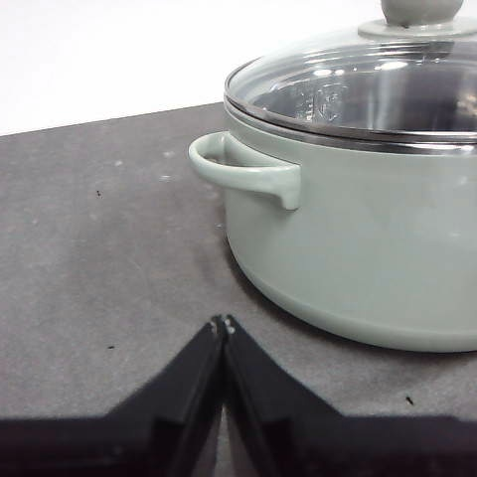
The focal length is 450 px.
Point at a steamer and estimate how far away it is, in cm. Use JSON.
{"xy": [374, 238], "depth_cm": 21.4}
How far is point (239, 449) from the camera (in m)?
0.097
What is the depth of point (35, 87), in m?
0.697
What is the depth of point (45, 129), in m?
0.726
